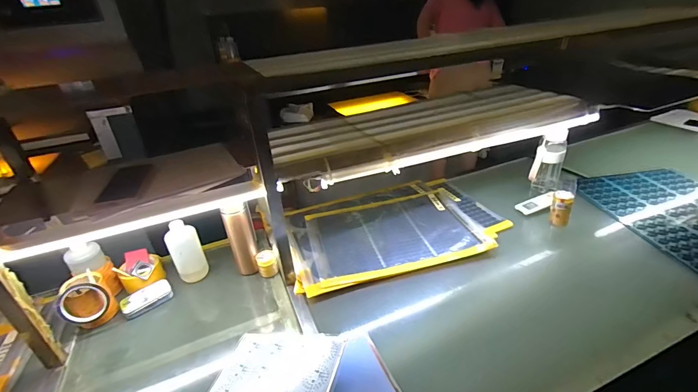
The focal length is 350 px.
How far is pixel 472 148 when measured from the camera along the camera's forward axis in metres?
0.950

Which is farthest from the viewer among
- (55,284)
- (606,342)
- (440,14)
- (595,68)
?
(440,14)

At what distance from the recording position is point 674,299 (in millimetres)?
818

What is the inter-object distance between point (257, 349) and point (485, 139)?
769 millimetres

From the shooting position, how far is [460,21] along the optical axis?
2.212 meters

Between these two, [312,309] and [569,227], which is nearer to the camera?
[312,309]

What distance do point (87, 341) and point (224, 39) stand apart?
200.8 cm

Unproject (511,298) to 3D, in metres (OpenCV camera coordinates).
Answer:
(0.491, 0.309, 1.061)

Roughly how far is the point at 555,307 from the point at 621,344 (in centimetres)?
21.3

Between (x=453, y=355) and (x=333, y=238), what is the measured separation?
457mm

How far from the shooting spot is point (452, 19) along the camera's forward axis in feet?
7.256

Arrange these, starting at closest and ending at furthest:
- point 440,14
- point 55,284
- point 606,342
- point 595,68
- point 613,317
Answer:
1. point 606,342
2. point 613,317
3. point 55,284
4. point 595,68
5. point 440,14

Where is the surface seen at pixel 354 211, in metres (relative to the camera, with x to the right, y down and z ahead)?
(0.017, 0.054, 1.198)

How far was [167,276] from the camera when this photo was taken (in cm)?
98.1

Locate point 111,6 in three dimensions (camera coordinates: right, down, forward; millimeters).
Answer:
(-1311, -1046, 1938)

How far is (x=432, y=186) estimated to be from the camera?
1.332 m

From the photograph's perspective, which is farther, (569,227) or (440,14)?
(440,14)

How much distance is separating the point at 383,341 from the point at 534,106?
2.704 ft

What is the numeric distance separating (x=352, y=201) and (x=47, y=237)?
2.784 ft

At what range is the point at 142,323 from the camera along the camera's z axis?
889 millimetres

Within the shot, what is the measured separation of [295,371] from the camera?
28.49 inches

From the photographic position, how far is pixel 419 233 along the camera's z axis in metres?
1.047
